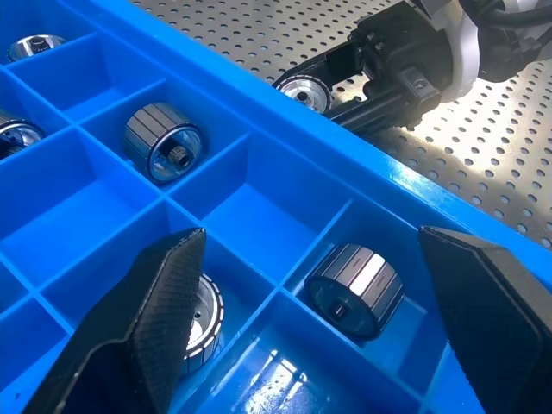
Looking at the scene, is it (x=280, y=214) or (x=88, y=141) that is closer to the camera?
(x=88, y=141)

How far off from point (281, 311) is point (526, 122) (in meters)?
0.270

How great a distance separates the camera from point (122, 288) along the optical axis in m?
0.068

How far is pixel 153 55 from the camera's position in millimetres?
169

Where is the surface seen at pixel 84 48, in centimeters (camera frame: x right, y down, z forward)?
(-10.6, -8.8, 18.4)

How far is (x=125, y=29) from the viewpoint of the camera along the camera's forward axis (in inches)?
6.71

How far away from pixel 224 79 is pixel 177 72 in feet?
0.103

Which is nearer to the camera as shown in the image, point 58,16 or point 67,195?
point 67,195

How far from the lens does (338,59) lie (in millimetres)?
212

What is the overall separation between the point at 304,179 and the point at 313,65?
0.097 meters

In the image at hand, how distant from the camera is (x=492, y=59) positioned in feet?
0.578

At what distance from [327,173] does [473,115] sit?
193mm

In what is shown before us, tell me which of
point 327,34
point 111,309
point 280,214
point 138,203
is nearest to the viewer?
point 111,309

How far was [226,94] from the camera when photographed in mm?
153

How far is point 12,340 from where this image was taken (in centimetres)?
10.7

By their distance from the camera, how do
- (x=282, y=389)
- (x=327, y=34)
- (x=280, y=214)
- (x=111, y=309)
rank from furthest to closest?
(x=327, y=34)
(x=280, y=214)
(x=282, y=389)
(x=111, y=309)

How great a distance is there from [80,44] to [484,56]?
217 mm

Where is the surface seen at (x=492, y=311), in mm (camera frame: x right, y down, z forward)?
(45, 22, 69)

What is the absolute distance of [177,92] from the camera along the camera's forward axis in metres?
0.171

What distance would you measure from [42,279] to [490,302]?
159 mm

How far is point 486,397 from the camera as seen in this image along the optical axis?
0.235 feet

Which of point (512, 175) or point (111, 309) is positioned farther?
point (512, 175)

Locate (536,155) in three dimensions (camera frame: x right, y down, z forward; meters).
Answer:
(0.193, -0.039, 0.246)
